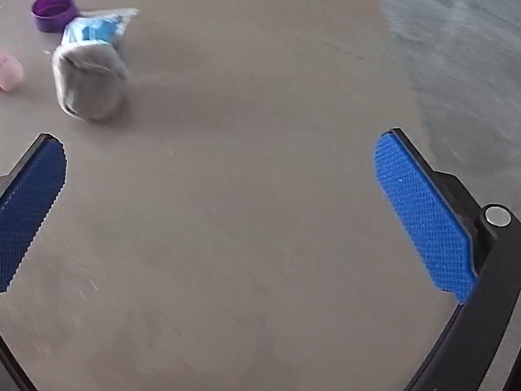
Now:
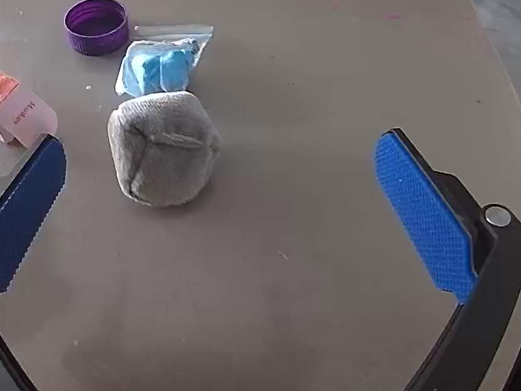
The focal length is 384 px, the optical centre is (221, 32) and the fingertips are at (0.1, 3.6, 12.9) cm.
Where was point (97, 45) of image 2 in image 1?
[54, 23]
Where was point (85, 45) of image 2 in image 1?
[45, 24]
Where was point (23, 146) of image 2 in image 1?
[0, 89]
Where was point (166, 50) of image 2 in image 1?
[98, 21]
